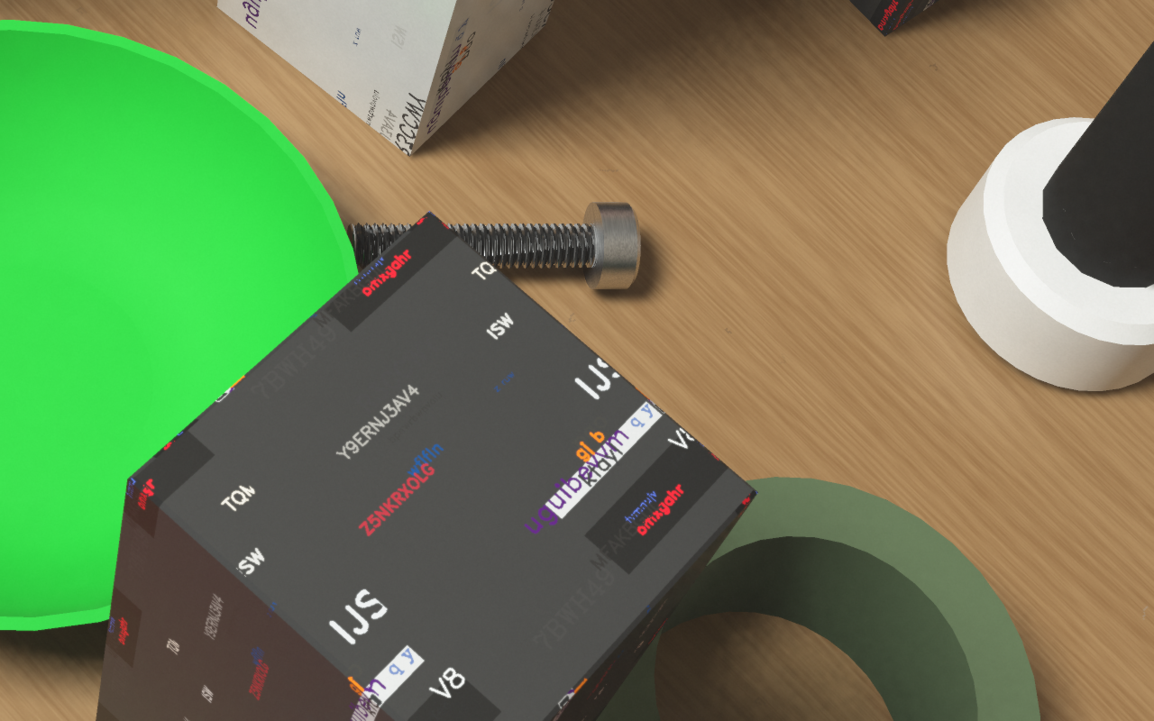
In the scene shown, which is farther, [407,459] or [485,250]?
[485,250]

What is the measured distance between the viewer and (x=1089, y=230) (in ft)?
1.938

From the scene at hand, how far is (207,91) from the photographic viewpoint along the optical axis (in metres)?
0.560

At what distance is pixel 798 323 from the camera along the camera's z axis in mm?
617

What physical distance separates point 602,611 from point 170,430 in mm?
232

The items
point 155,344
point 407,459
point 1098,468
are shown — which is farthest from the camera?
point 1098,468

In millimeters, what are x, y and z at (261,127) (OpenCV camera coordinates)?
(-77, -57, 558)

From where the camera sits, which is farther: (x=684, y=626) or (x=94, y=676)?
(x=684, y=626)

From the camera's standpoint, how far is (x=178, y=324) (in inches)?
22.45

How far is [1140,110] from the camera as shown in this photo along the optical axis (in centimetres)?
55.7

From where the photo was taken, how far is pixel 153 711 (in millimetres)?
411

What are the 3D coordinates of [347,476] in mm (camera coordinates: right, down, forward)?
(-35, 18, 351)

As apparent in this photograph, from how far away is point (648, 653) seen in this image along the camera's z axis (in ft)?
1.674

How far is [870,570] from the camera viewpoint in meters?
0.540

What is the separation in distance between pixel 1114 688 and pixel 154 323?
26.0 centimetres

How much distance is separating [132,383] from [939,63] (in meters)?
0.258

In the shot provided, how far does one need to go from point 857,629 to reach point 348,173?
0.179 m
